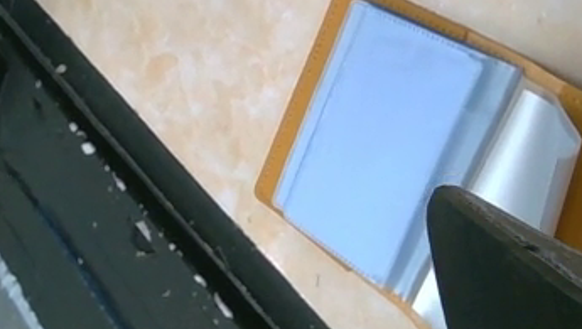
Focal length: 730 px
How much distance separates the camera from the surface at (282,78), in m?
The surface at (282,78) sits about 0.316m away.
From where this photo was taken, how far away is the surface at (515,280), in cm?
About 11.0cm.
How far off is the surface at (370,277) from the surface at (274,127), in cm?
I get 7.9cm.
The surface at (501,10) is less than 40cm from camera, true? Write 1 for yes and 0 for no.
1
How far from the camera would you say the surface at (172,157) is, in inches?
Around 14.6in.
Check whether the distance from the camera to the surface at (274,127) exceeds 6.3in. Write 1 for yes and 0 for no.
1
